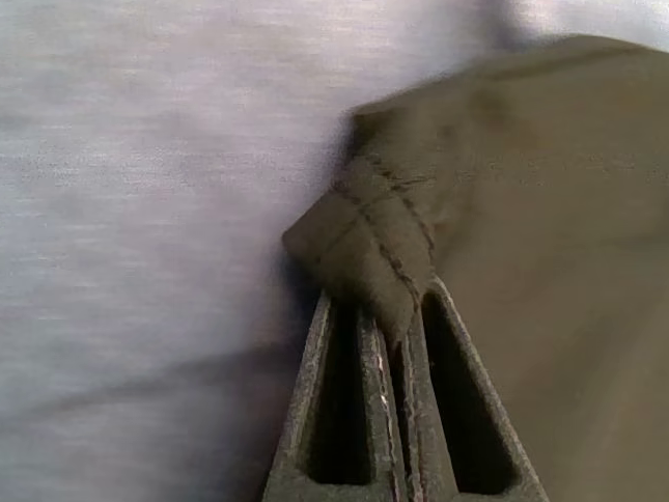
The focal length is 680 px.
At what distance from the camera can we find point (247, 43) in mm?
117

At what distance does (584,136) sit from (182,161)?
0.336ft

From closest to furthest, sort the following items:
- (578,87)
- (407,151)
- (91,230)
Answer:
(91,230), (407,151), (578,87)

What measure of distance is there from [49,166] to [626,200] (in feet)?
0.456

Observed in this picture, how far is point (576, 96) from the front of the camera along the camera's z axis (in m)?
0.164

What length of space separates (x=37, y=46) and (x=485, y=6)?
9.2 cm

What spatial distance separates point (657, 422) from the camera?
17.7cm

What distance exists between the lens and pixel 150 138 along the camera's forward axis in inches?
4.21

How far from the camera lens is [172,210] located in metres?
0.108

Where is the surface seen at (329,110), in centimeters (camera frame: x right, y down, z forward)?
(-0.1, -2.5, 12.6)

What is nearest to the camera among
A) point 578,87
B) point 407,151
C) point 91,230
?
point 91,230

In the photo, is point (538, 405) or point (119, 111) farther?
point (538, 405)

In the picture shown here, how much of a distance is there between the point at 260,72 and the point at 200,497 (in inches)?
2.81

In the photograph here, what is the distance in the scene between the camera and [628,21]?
0.179 m

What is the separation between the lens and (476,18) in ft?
0.481

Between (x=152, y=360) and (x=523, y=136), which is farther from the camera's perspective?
(x=523, y=136)

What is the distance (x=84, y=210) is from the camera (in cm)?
10.1

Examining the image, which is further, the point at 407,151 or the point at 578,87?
the point at 578,87

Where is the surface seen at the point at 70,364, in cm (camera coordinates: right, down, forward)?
(-3.9, 1.7, 9.8)

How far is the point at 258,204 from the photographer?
0.116 metres

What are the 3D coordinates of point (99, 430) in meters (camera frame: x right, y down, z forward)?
(-0.035, 0.027, 0.099)

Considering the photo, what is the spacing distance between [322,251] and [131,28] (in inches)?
1.80

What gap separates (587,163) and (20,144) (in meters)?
0.128
